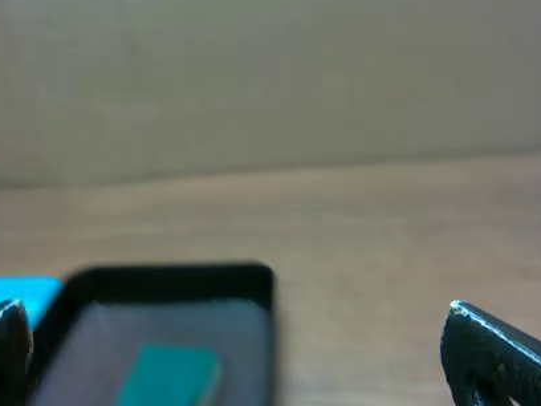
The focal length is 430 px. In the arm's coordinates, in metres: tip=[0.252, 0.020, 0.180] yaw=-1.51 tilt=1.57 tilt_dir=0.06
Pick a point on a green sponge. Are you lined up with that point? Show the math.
Green sponge: pixel (174, 377)
Where the gripper would land, going straight down: below the picture
Gap right in the picture ≈ -0.057 m
Gap up in the picture ≈ 0.126 m
Picture right, in the arm's axes = (cos(yaw), sin(yaw)) = (cos(-1.51), sin(-1.51)) = (0.061, -0.998)
Picture up, in the arm's axes = (-sin(yaw), cos(yaw)) = (0.998, 0.061)
Move = gap right × picture right + gap up × picture up = -0.057 × (0.061, -0.998) + 0.126 × (0.998, 0.061) = (0.122, 0.065) m
Target = tip + move = (0.252, 0.020) + (0.122, 0.065) = (0.374, 0.085) m
Distance to move = √(0.122² + 0.065²) = 0.138 m
Lined up (within 0.02 m)? 0.138 ≥ 0.02, so no
